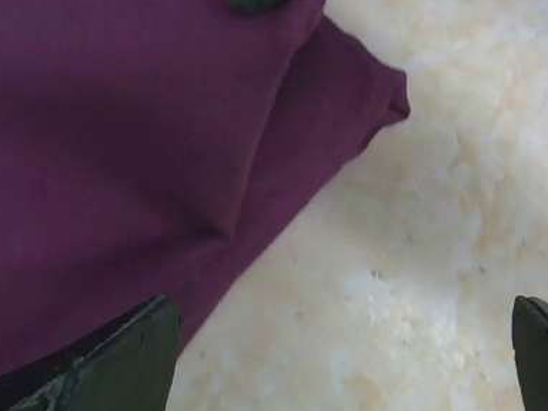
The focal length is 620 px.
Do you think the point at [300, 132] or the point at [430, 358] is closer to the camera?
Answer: point at [300, 132]
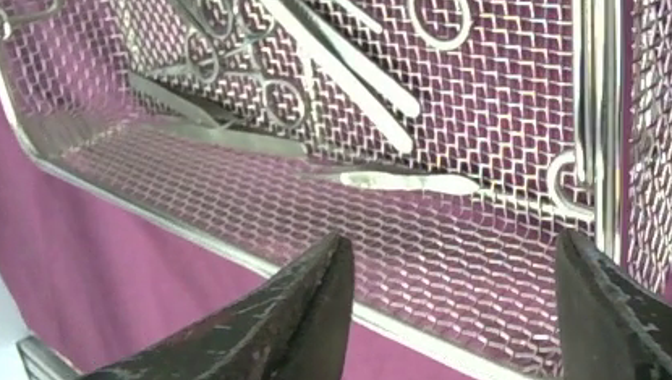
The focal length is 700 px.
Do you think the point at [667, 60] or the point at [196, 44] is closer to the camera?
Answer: point at [667, 60]
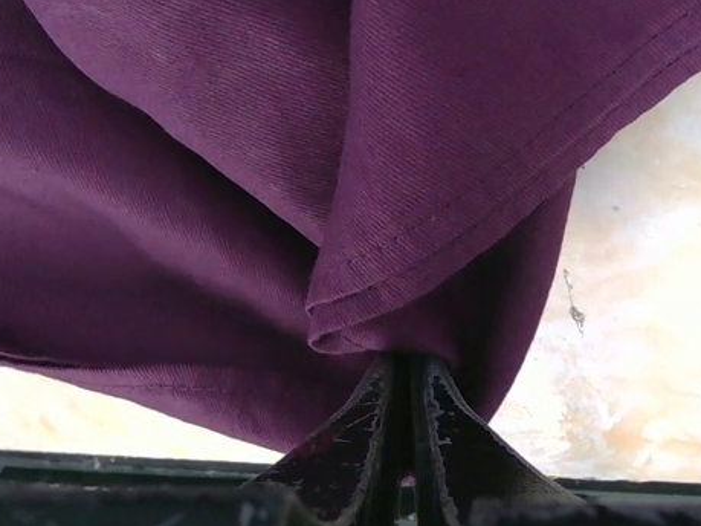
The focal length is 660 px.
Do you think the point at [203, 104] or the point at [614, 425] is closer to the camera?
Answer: point at [203, 104]
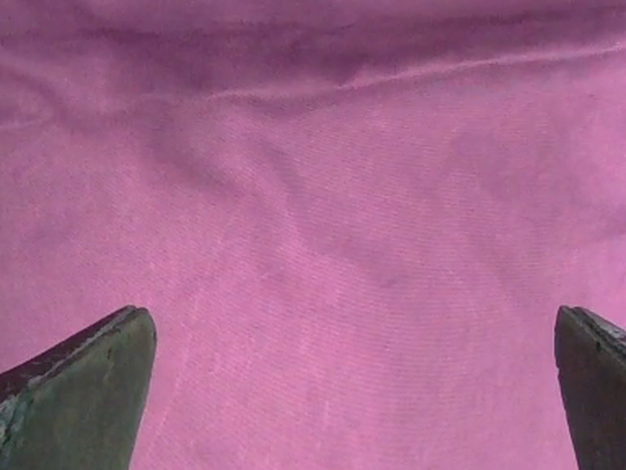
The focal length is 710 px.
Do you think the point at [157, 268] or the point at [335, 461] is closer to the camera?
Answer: point at [157, 268]
